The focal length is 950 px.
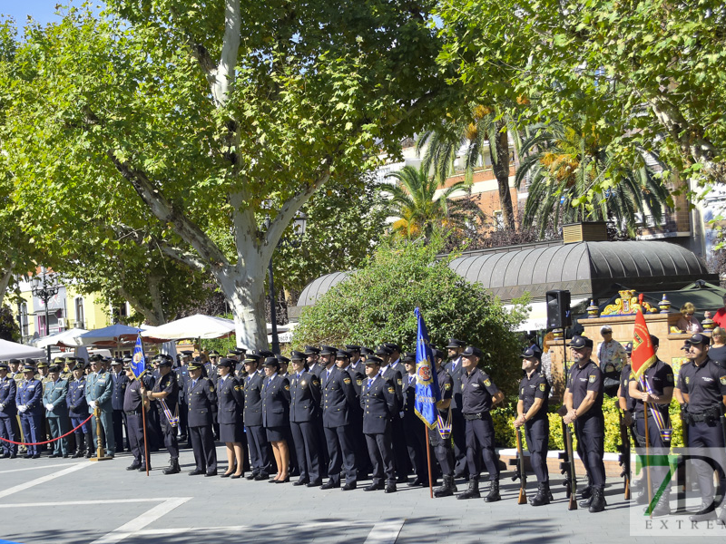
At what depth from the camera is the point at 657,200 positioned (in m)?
37.5

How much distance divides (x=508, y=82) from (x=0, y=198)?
17.0 m

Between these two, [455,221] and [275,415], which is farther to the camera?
[455,221]

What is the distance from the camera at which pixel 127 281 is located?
3650cm

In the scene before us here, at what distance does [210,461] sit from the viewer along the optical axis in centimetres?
1428

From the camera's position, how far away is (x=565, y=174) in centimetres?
3716

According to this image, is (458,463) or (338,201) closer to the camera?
(458,463)

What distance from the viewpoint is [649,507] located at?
945 cm

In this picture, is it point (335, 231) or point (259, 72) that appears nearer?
point (259, 72)

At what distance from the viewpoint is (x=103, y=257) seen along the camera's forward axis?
2153 cm

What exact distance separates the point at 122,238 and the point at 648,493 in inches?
476

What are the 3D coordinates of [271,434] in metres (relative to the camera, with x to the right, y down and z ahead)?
(-1.26, 2.25, 13.13)

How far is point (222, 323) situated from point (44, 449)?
688 centimetres

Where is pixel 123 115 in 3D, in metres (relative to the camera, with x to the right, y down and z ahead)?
(-4.08, -2.67, 16.14)

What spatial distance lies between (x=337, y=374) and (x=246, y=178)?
539cm

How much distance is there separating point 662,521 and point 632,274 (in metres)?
17.6

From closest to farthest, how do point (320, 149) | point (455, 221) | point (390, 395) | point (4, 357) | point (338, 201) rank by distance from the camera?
1. point (390, 395)
2. point (320, 149)
3. point (4, 357)
4. point (338, 201)
5. point (455, 221)

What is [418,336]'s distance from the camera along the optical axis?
452 inches

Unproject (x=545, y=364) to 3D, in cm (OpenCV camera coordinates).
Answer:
(326, 166, 1713)

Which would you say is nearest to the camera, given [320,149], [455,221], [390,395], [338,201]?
[390,395]

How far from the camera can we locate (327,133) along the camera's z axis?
16441 millimetres

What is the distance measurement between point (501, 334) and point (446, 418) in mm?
5834

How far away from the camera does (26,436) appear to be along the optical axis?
18.4 metres
